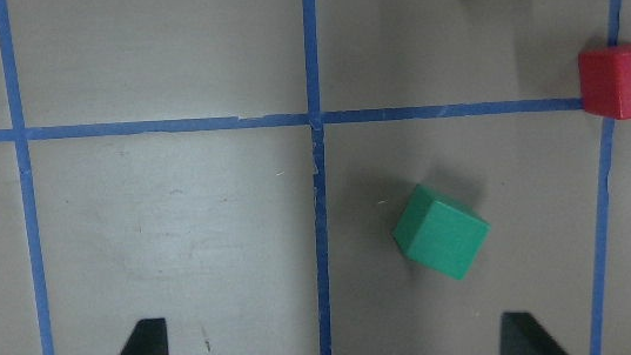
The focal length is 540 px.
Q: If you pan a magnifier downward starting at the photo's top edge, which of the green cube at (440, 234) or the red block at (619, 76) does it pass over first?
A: the red block
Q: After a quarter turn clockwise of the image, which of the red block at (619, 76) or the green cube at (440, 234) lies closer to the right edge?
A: the red block
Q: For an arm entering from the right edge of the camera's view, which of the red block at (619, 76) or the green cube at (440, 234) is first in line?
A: the red block
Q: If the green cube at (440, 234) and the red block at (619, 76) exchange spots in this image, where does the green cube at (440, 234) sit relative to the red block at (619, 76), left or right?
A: right
